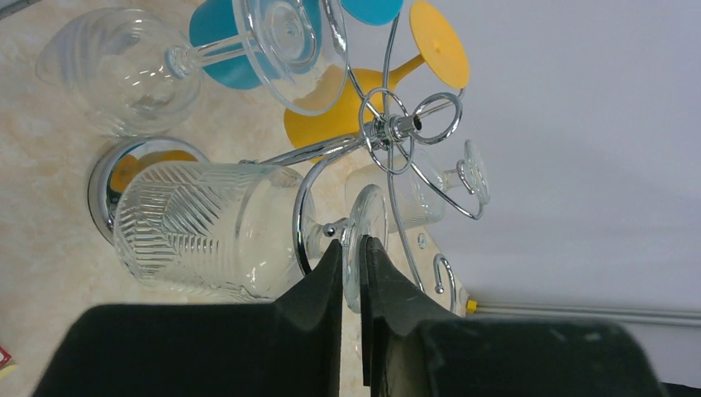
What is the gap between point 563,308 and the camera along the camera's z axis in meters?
1.02

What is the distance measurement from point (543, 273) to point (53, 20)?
105.4cm

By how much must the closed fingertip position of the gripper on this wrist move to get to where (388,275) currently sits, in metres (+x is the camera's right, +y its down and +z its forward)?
(0.009, 0.003, -0.044)

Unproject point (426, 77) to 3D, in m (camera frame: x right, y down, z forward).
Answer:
(0.123, -0.213, 0.626)

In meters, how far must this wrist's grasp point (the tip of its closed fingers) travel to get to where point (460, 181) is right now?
0.17

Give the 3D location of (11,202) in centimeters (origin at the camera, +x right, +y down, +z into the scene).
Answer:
(-31.1, 0.3, 31.8)

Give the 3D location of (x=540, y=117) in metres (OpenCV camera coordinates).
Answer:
(0.317, -0.141, 0.612)

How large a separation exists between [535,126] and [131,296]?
654 mm

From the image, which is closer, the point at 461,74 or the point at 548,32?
the point at 461,74

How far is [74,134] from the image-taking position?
36.2cm

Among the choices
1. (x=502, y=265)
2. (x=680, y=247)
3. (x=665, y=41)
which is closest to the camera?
(x=665, y=41)

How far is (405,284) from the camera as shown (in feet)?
0.31

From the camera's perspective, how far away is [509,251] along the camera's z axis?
2.994 feet

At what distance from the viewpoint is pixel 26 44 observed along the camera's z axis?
341mm

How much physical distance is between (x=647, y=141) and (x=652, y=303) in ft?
1.73

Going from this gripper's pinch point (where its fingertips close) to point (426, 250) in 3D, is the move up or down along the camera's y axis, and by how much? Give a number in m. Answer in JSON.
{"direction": "down", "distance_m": 0.116}

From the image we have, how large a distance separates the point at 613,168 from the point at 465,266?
48.7 centimetres

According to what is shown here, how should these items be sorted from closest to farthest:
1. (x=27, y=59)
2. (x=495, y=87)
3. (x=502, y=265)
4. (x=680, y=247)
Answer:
(x=27, y=59), (x=495, y=87), (x=680, y=247), (x=502, y=265)

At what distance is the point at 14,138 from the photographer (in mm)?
326

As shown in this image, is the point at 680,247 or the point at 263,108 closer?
the point at 263,108

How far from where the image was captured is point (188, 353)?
0.106 feet

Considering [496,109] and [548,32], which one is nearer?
[548,32]

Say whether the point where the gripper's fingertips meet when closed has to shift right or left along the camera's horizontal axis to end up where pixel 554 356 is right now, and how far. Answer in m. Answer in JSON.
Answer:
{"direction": "right", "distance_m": 0.018}

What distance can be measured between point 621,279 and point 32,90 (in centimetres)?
111.8

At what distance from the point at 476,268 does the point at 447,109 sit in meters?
0.54

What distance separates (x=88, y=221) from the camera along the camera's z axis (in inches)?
14.26

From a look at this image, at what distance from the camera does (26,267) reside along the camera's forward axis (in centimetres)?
32.1
